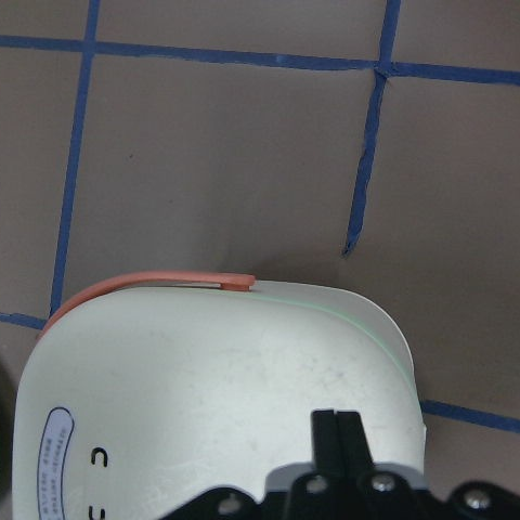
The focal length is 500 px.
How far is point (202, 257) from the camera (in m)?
0.404
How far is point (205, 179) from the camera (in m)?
0.402
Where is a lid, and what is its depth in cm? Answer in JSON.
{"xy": [220, 401], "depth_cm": 20.2}
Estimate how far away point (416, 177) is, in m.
0.366
